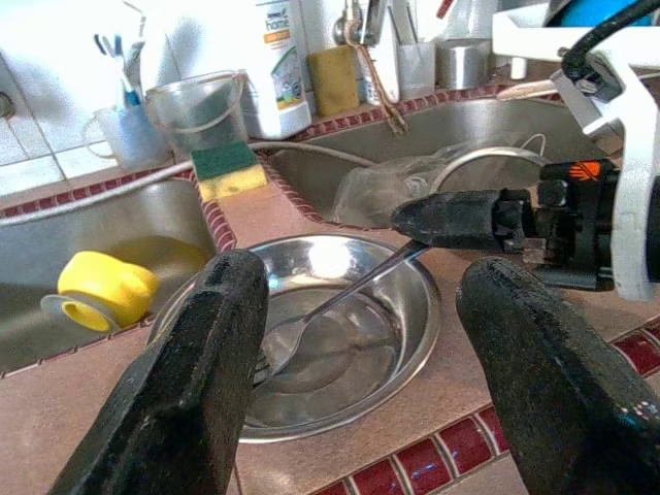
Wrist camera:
[request] The fork near (330, 303) is how far from the camera? (Unit: cm)
[reply] Approximately 23.8 centimeters
[request] The surface at (297, 431) is how far from the camera? (Unit: cm)
[reply] Approximately 16.3 centimeters
[request] The surface at (269, 386) is how far from the camera? (Unit: cm)
[reply] Approximately 20.8 centimeters
[request] The surface at (288, 111) is how far from the camera? (Unit: cm)
[reply] Approximately 55.4 centimeters
[request] The surface at (516, 131) is how far from the camera? (Unit: cm)
[reply] Approximately 63.6 centimeters
[request] The surface at (215, 187) is how far from the camera? (Unit: cm)
[reply] Approximately 42.1 centimeters
[request] Depth to the surface at (638, 195), please. (Unit: cm)
[reply] Approximately 15.7 centimeters
[request] How far is the surface at (641, 284) from me, looking through this camera? (Unit: cm)
[reply] Approximately 16.1 centimeters
